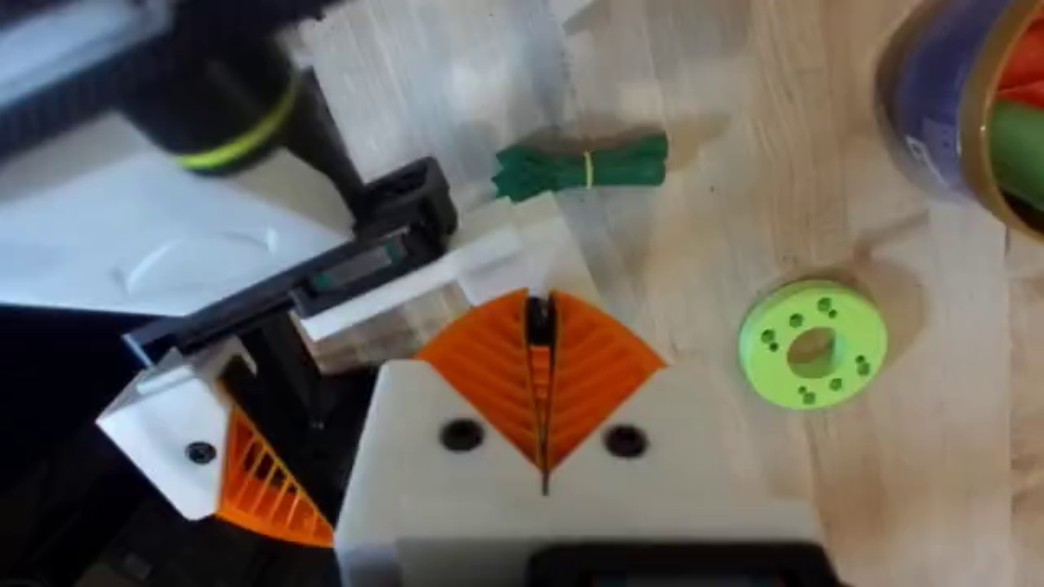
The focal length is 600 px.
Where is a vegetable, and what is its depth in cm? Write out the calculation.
Position in the image: (579, 168)
Edges: (496, 173), (665, 161)
Span in pixels = √((665 − 496)² + (173 − 161)²) = 169 px
Real span ≈ 9.4 cm
Depth = focal length × real span ÷ span in pixels = 600 × 9.4 ÷ 169 = 33.4 cm
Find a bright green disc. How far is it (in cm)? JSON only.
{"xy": [814, 344], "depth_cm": 39.7}
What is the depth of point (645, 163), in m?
0.331
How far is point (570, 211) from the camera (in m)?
0.364
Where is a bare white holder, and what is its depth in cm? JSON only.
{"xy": [491, 258], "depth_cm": 17.8}
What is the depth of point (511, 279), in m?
0.187
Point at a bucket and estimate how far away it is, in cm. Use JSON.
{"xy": [963, 98], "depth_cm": 25.5}
